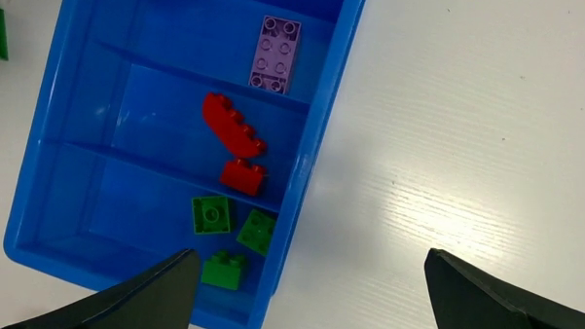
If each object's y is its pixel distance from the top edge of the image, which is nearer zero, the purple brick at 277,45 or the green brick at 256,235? The purple brick.
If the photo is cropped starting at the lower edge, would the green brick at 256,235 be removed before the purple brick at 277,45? Yes.
